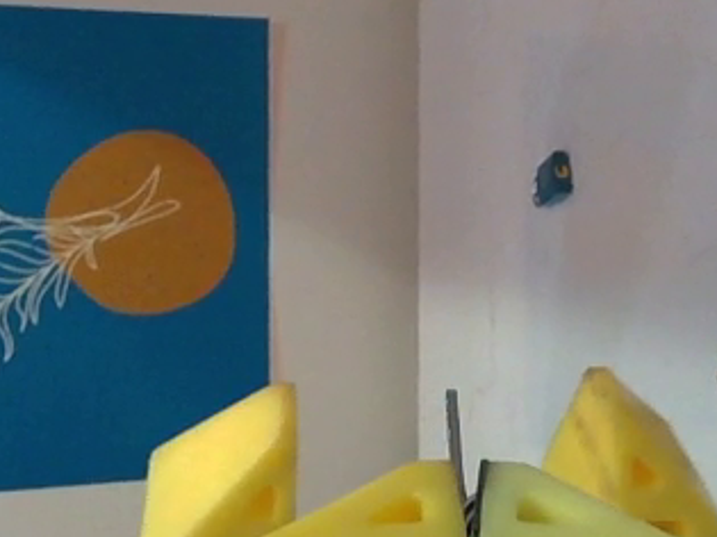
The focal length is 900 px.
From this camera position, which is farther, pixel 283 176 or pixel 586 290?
pixel 283 176

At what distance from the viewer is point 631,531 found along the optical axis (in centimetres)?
7.6

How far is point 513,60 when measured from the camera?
0.56m

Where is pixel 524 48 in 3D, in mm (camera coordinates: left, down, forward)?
(-104, -137, 541)

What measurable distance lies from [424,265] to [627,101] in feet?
1.31

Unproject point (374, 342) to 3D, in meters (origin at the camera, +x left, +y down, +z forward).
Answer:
(-0.017, 0.068, 0.850)

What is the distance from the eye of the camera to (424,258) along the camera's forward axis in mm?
797

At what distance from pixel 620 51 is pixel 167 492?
0.33 m

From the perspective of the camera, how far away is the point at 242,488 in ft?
0.48

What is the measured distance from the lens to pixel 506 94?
1.891 ft

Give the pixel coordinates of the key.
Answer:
[451,433]

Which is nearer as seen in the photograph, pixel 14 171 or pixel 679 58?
pixel 679 58

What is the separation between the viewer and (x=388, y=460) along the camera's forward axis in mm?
857

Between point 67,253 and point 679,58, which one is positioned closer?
point 679,58

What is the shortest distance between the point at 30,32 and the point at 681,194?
0.63m

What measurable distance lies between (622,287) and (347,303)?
17.50 inches

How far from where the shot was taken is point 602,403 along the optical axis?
157mm

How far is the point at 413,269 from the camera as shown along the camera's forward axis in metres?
0.85
